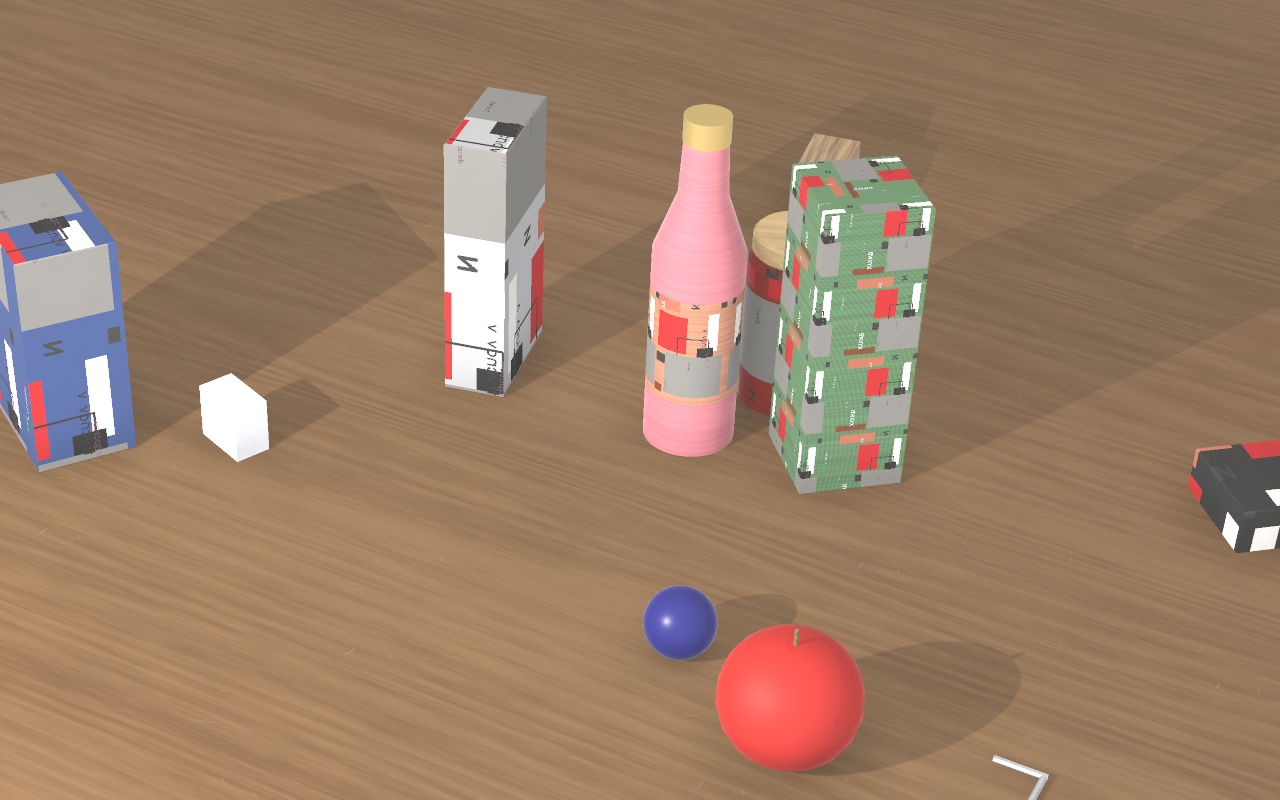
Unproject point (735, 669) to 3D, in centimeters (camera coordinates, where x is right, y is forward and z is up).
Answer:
(5.1, 122.2, -14.3)

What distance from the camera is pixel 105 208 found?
173.0 cm

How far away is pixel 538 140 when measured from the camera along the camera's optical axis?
59.32 inches

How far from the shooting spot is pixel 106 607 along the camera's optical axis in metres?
1.338

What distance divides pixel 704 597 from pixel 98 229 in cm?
43.6

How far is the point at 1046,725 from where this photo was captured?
4.221ft

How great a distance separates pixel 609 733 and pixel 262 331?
18.56 inches

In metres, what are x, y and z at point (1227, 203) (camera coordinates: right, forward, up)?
(0.463, 1.812, 0.155)

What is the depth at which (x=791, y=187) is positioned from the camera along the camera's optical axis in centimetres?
141.1

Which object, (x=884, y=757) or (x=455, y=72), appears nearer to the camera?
(x=884, y=757)

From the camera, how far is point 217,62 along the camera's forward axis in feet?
6.386

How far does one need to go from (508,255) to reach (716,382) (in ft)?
0.521

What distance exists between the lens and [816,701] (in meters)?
1.203

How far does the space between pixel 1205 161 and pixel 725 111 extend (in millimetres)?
629

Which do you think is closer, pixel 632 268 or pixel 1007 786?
pixel 1007 786

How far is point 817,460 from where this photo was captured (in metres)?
1.448

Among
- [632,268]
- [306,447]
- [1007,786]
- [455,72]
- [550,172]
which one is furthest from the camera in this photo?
[455,72]

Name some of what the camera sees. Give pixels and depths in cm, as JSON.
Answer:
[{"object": "box", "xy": [494, 239], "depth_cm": 147.3}, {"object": "bottle", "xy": [696, 298], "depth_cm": 142.4}]
